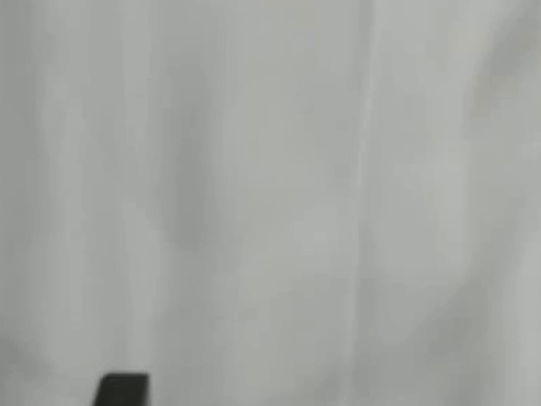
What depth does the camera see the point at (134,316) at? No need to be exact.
~10 in.
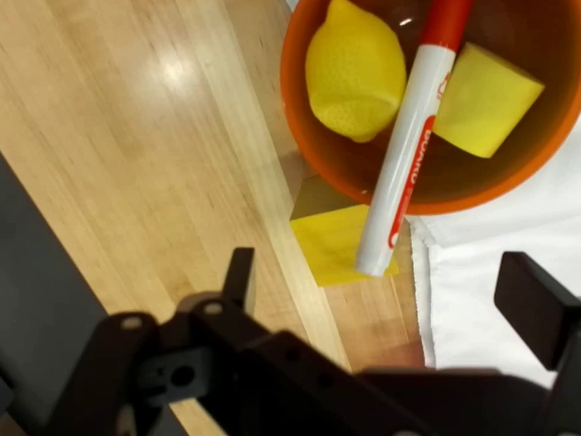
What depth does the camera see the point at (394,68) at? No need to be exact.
~7 in.
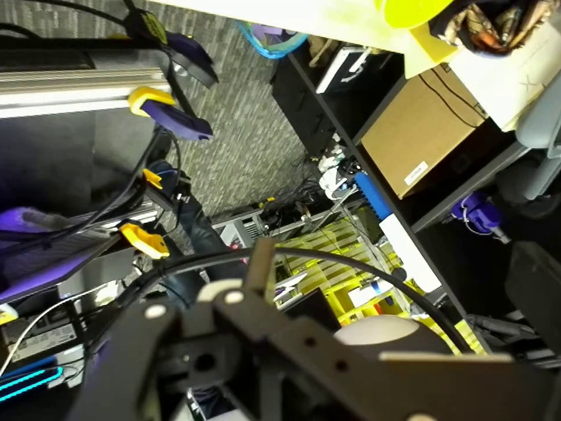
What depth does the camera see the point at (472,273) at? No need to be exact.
~49 in.
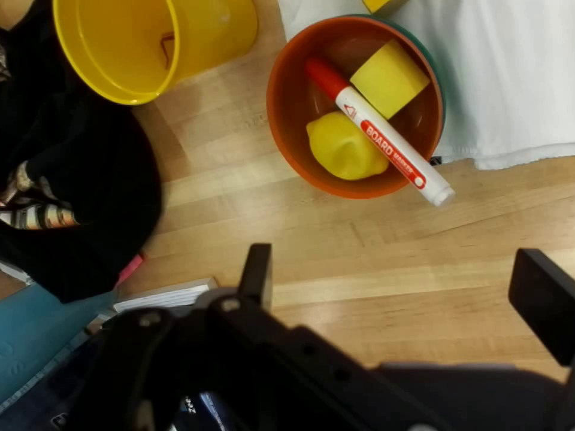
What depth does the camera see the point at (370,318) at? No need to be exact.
~17 in.
